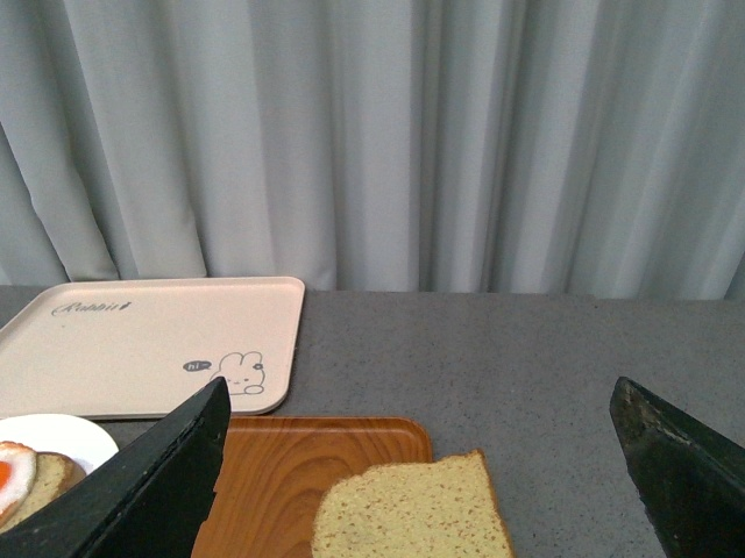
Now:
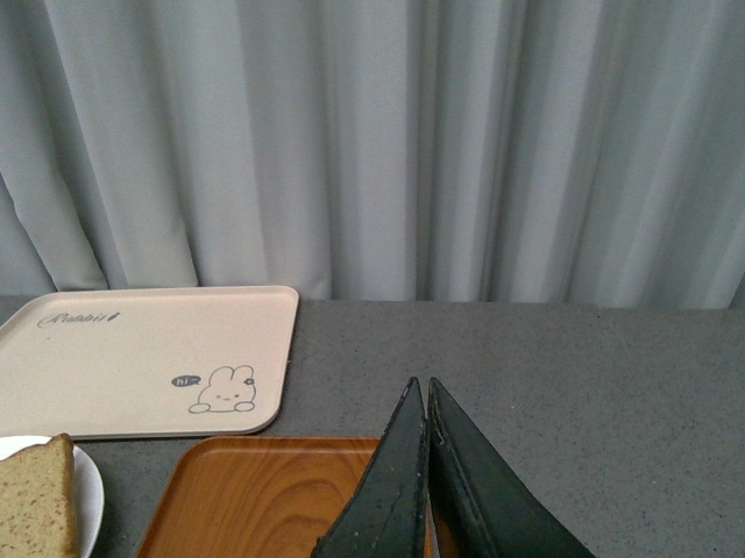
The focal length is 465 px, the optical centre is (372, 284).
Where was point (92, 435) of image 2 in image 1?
[108, 415]
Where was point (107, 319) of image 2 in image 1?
[119, 308]
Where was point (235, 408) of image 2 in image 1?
[245, 391]
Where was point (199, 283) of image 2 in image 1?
[208, 273]
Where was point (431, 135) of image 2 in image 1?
[434, 129]
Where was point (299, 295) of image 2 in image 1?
[305, 286]
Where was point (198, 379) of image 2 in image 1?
[209, 364]
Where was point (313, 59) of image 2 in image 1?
[320, 56]
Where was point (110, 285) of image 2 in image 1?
[121, 276]
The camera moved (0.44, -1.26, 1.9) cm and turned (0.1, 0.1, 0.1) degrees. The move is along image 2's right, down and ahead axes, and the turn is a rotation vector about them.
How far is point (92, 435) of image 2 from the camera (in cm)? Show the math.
Match in image 1: (108, 415)
Lens distortion: small
With the camera's turn undone = (108, 415) rotated by (-0.1, -0.1, -0.1) degrees = (107, 416)
Parallax in y = 416 − 435 = -19 px
Pixels from centre = 416 − 284 = 132 px
Depth = (focal length × move down − pixels from centre × move ahead) ÷ parallax = (465 × (-1.26) − 132 × 1.9) ÷ (-19) = (-585.9 − 250.8) ÷ (-19) = -836.7 ÷ (-19) = 44.0 cm
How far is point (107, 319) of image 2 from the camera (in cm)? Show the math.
Match in image 1: (119, 308)
Lens distortion: small
With the camera's turn undone = (119, 308) rotated by (-0.1, -0.1, -0.1) degrees = (118, 309)
Parallax in x = 118 − 107 = 11 px
Pixels from centre = 118 − 372 = -254 px
Depth = (focal length × move right − pixels from centre × move ahead) ÷ parallax = (465 × 0.44 − (-254) × 1.9) ÷ 11 = (204.6 − (-482.6)) ÷ 11 = 687.2 ÷ 11 = 62.5 cm
